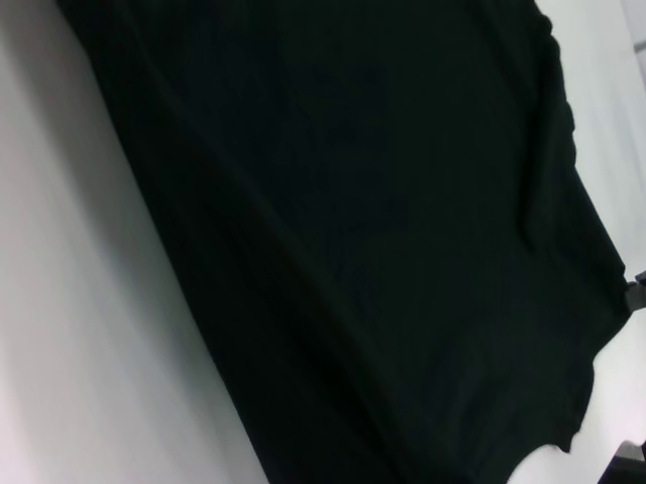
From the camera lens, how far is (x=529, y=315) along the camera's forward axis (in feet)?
1.39

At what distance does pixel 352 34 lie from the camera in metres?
0.33

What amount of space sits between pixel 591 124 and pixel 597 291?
18.3cm

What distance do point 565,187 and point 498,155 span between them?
0.314ft

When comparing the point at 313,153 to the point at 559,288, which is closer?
the point at 313,153

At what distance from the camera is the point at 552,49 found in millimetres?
507

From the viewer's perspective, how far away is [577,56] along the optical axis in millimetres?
613

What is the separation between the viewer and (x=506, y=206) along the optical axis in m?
0.43

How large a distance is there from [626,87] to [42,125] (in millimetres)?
716

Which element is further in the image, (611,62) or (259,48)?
(611,62)

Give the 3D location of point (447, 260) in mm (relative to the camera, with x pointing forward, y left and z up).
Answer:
(365, -78, -9)

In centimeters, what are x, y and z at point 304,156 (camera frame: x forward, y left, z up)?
(29.6, 0.6, 4.3)

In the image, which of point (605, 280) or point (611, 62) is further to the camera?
point (611, 62)

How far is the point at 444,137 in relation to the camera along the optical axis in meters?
0.39

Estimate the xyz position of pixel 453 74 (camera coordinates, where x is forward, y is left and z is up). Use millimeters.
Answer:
(408, -91, 114)

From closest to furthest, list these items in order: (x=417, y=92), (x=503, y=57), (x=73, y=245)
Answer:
(x=73, y=245) < (x=417, y=92) < (x=503, y=57)

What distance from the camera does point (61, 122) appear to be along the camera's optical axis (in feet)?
0.67

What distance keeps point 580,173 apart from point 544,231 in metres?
0.12

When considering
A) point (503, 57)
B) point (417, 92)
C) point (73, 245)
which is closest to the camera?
point (73, 245)

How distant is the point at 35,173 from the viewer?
0.637 ft

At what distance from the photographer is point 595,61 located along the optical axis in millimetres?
657

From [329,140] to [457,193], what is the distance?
0.372 feet

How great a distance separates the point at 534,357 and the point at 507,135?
0.16 meters
